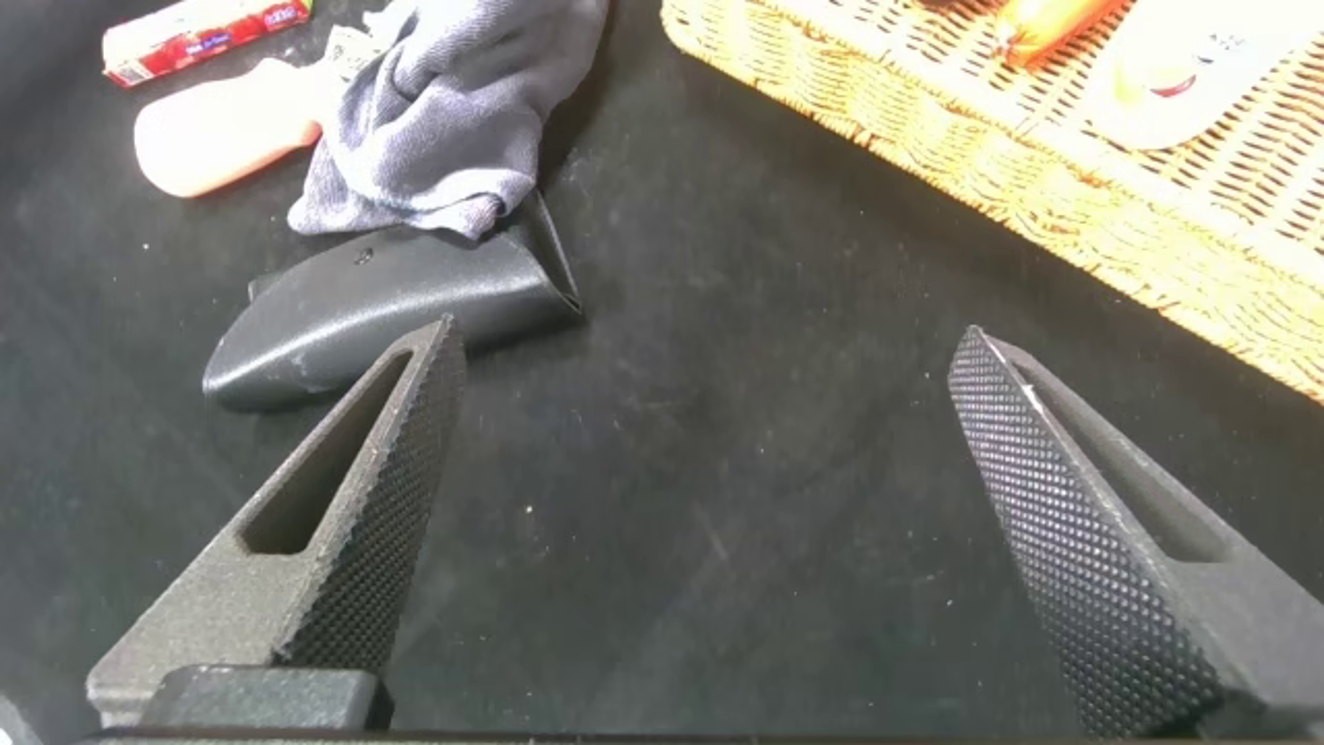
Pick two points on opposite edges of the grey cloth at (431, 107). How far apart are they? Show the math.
Real span ≈ 8.8 cm
Edge pixels: (358, 76), (536, 151)
Apparent span = √((536 − 358)² + (151 − 76)²) = 193 px
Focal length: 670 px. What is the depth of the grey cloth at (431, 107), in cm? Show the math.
Depth = focal length × real span / apparent span = 670 × 8.8 / 193 = 30.5 cm
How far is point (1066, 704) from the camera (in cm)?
24.9
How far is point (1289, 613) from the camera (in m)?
0.069
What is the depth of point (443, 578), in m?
0.304
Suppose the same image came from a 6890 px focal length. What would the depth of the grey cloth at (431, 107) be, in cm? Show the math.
Depth = focal length × real span / apparent span = 6890 × 8.8 / 193 = 314.2 cm
